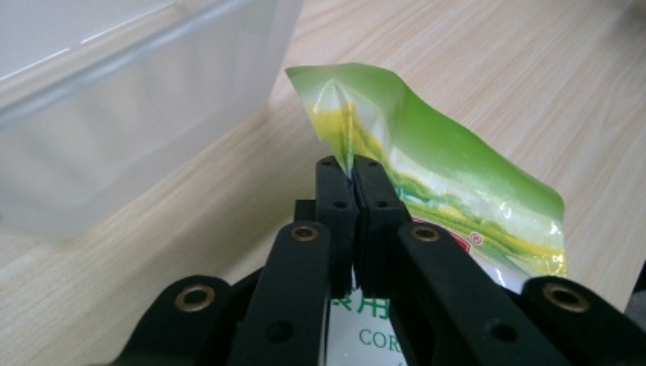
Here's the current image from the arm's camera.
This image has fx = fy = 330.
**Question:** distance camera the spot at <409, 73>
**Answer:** Close to 21.7 cm.

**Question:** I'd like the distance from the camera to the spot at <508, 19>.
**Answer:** Approximately 26.6 cm.

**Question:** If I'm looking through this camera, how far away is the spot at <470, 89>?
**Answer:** 22.6 cm, roughly.

